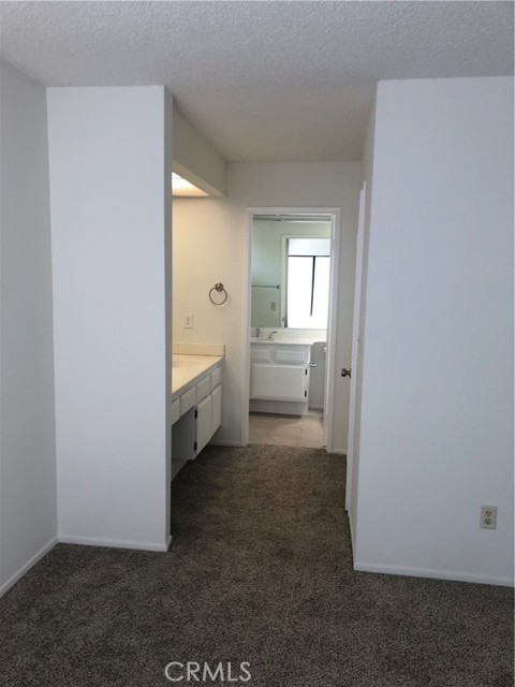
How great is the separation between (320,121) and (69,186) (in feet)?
4.72

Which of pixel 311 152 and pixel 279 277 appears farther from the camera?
pixel 279 277

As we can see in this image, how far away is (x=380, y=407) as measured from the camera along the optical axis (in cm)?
253

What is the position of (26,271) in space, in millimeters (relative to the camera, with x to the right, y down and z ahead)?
(-1098, -344, 2445)

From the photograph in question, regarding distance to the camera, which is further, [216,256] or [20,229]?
[216,256]

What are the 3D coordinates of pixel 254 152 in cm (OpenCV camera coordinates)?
(-2, -139, 377)

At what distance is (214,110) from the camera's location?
2.80 metres

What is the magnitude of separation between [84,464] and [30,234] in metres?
1.22

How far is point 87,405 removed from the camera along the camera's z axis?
273cm

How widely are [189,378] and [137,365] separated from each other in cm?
81

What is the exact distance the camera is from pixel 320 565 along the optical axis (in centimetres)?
266

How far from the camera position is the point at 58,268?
2648 mm

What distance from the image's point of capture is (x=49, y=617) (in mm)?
2205

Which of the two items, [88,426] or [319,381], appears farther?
[319,381]

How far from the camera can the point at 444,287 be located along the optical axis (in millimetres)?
2398

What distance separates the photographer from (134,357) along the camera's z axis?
266 centimetres

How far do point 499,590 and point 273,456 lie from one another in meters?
2.09

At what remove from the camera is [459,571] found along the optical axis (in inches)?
101

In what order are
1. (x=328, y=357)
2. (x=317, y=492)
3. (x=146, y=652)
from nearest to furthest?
(x=146, y=652) → (x=317, y=492) → (x=328, y=357)

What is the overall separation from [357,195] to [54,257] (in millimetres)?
2427

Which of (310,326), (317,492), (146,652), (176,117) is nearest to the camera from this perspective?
(146,652)

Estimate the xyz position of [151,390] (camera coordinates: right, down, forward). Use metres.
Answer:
(-0.55, 0.24, 2.67)

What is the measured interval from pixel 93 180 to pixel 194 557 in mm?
2004
